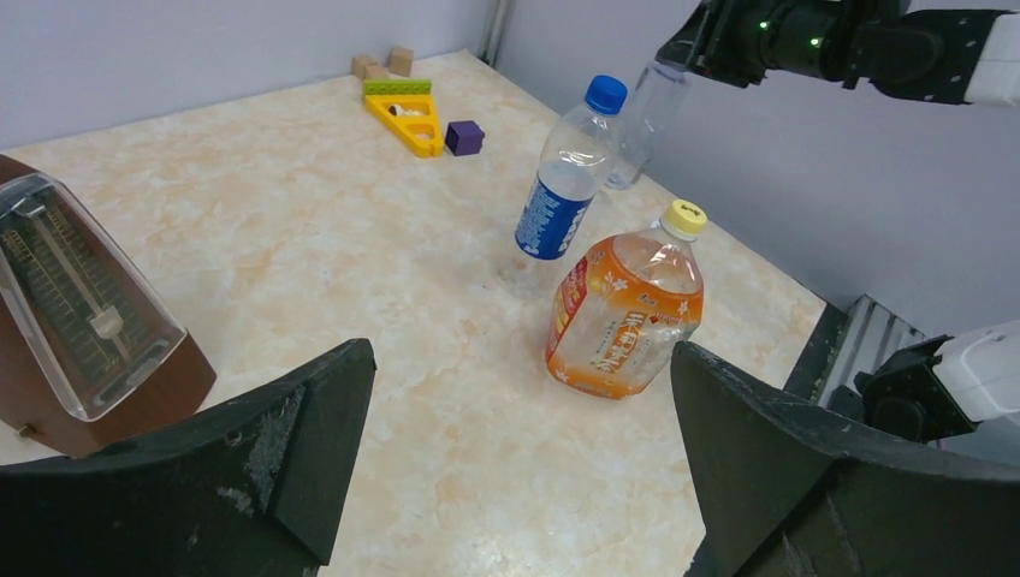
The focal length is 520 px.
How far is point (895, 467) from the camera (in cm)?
6.5
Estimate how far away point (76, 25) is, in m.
0.478
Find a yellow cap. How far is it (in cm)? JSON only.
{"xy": [685, 216], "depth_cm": 37.8}
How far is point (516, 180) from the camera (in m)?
0.688
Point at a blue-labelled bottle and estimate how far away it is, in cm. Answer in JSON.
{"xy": [582, 143], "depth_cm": 42.3}
